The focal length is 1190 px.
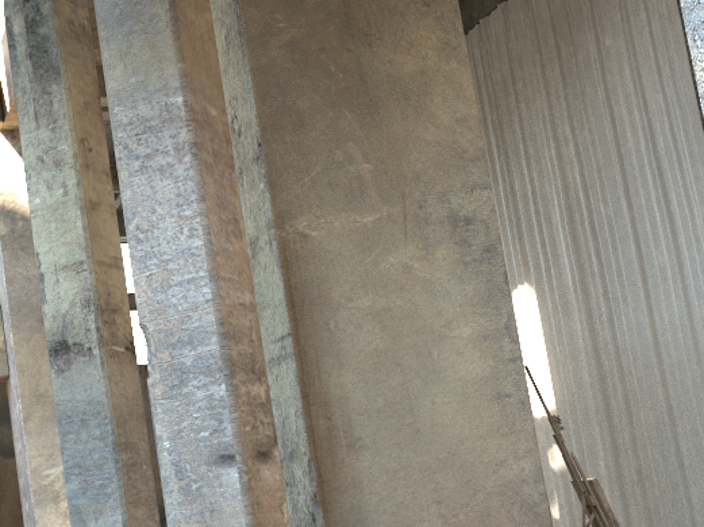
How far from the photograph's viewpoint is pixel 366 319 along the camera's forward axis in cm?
507

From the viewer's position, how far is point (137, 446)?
18.9 feet

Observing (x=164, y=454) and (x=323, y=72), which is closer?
(x=164, y=454)

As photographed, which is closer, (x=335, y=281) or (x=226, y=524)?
(x=226, y=524)

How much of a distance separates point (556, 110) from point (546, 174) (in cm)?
96

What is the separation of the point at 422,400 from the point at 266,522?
4.23 feet

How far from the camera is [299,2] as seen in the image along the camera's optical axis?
17.4ft

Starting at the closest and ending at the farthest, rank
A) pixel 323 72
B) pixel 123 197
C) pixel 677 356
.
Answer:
pixel 123 197 → pixel 323 72 → pixel 677 356

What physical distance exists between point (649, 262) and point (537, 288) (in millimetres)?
2607

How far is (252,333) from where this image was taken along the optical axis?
420 centimetres

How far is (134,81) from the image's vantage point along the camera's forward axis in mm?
4231

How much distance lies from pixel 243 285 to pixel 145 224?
1.34 feet

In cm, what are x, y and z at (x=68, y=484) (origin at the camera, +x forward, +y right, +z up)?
(566, -138, -107)

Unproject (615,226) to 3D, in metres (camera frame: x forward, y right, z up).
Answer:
(16.33, 3.56, 0.49)

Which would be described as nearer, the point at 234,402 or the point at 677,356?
the point at 234,402

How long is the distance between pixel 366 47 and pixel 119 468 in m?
2.27

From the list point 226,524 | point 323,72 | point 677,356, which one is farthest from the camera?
point 677,356

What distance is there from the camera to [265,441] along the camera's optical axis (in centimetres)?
410

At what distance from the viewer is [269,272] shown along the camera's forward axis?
5.07m

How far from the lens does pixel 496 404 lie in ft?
17.1

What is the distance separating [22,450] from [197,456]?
7.77 metres

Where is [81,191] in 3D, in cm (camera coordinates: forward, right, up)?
(585, -133, 35)

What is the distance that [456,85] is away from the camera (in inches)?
218
